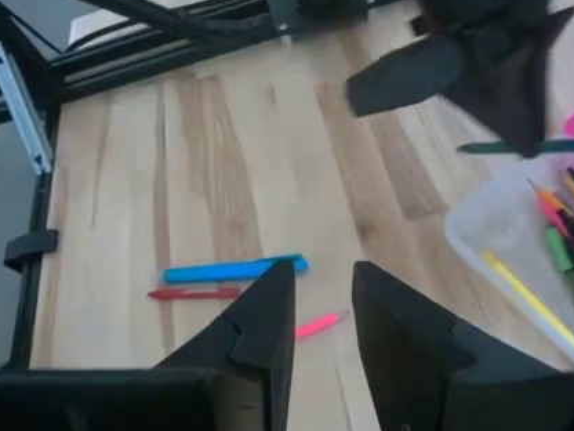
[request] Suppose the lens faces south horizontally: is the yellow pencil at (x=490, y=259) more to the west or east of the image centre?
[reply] West
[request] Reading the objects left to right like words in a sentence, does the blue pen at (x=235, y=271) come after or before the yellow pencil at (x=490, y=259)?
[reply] Before
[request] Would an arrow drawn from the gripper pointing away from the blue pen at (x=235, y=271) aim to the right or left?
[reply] Right
